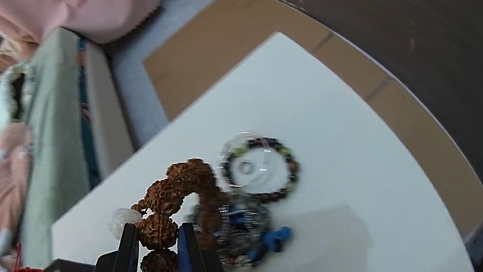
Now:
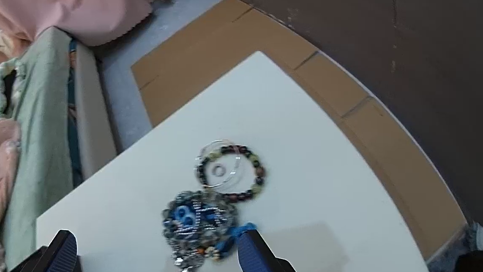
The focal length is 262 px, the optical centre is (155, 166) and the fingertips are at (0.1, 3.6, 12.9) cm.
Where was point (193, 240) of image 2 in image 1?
[222, 248]
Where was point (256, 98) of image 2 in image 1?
[282, 84]
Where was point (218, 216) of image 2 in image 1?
[249, 220]
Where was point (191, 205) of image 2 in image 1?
[217, 209]
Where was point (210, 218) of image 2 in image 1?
[240, 222]
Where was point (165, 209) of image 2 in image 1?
[189, 214]
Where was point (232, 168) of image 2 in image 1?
[261, 164]
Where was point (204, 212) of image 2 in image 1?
[232, 215]
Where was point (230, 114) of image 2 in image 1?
[254, 103]
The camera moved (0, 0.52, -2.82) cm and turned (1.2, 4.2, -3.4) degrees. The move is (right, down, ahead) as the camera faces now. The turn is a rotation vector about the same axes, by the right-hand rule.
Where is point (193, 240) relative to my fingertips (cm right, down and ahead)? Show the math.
Same point in image 1: (222, 248)
Lens distortion: too large to triangulate
Depth ~ 21.9 cm
Right of the camera ~ 3.3 cm
Down from the camera ~ 6.5 cm
From the fingertips = (right, down, depth) - fingertips = (3.3, 6.5, 21.9) - (0.1, 3.6, 12.9) = (3.2, 2.9, 9.0) cm
Between the fingers? no
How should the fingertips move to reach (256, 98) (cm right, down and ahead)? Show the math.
Same point in image 1: (282, 84)
Lens distortion: too large to triangulate
Depth ~ 24.9 cm
Right of the camera ~ 10.4 cm
Down from the camera ~ -6.9 cm
From the fingertips = (right, down, depth) - fingertips = (10.4, -6.9, 24.9) - (0.1, 3.6, 12.9) = (10.3, -10.5, 12.0) cm
Between the fingers? no
